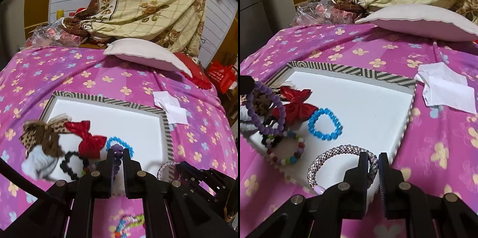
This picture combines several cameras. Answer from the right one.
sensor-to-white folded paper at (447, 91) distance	24.7 cm
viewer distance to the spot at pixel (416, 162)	19.1 cm
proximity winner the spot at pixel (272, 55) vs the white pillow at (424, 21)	the white pillow at (424, 21)
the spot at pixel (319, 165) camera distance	13.5 cm
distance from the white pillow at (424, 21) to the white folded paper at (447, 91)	23.5 cm
